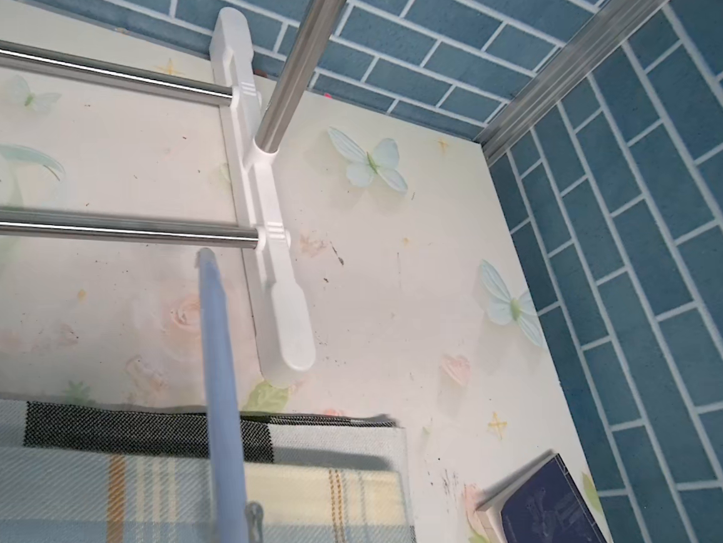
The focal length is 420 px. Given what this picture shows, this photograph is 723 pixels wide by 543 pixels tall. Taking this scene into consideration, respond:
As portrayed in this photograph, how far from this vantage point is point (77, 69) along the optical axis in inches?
13.36

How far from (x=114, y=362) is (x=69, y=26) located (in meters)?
0.333

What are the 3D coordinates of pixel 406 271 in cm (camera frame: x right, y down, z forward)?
(4.4, 0.4, 49.7)

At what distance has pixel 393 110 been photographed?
65.5 centimetres

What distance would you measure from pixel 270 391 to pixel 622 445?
1.384 feet

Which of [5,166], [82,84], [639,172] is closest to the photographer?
[5,166]

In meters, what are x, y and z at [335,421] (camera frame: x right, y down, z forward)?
(-0.024, 0.121, 0.352)

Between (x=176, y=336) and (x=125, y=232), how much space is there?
86 mm

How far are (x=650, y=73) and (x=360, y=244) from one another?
1.244 ft

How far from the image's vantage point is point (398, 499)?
1.058 feet

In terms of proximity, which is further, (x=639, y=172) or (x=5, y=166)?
(x=639, y=172)

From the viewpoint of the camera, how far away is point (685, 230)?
0.530 meters

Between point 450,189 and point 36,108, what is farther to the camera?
point 450,189

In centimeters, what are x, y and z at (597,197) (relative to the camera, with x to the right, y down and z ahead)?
(27.6, -7.8, 60.9)

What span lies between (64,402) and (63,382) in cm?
1.3

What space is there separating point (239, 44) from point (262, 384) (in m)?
0.334

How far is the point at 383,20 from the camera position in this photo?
54.3cm

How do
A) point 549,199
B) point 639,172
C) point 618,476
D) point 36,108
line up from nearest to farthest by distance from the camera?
1. point 36,108
2. point 618,476
3. point 639,172
4. point 549,199

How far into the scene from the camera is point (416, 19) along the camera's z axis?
0.553 metres

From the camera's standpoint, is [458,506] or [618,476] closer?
[458,506]

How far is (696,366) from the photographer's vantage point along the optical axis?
497 millimetres

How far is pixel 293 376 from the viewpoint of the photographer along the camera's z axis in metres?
0.326

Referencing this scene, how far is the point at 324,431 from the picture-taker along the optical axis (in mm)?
337
